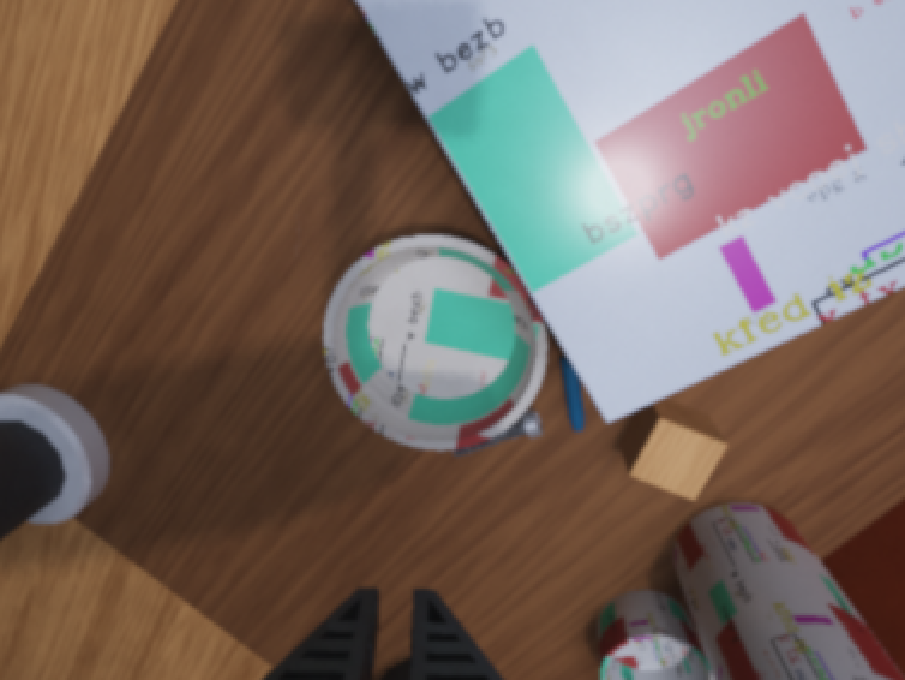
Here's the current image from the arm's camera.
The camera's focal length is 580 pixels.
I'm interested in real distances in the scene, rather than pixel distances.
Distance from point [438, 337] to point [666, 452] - 124 mm
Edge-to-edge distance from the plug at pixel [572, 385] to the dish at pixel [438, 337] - 15 mm
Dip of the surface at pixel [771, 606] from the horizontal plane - 90 deg
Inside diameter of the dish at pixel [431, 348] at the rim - 98 mm
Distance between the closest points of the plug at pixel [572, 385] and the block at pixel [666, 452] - 21 mm
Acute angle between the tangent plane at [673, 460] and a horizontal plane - 0 deg
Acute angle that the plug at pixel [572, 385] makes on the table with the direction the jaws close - 78 deg
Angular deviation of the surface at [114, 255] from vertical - 90 deg
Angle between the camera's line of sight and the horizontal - 71 deg
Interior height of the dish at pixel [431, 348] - 30 mm
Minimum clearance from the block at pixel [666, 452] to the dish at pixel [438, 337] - 57 mm
